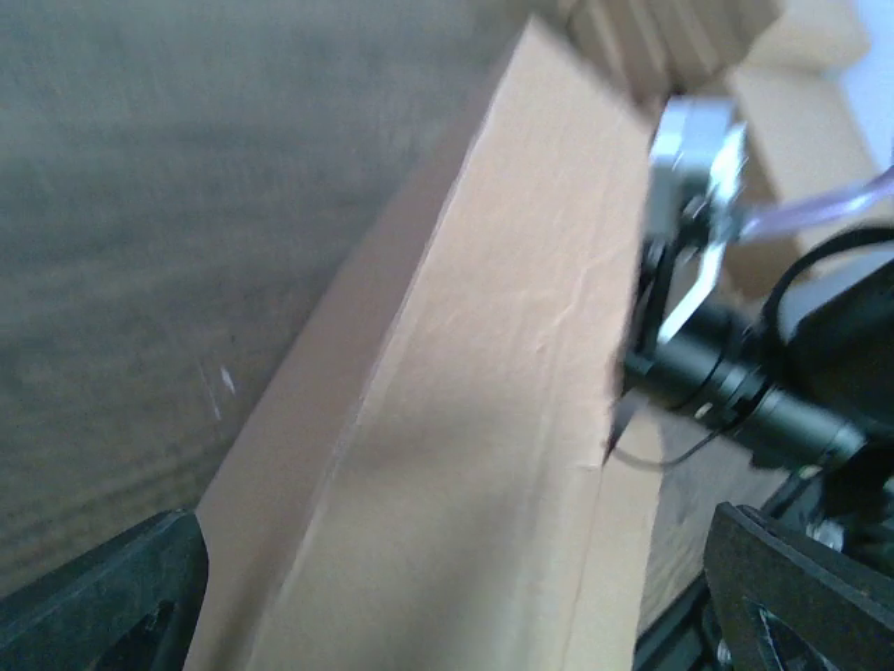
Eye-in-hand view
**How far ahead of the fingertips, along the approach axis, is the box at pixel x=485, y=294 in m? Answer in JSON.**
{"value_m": 0.057}

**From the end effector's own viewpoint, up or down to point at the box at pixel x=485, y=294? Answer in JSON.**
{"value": "up"}

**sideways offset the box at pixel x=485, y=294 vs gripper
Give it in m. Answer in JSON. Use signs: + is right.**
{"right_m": 0.007}

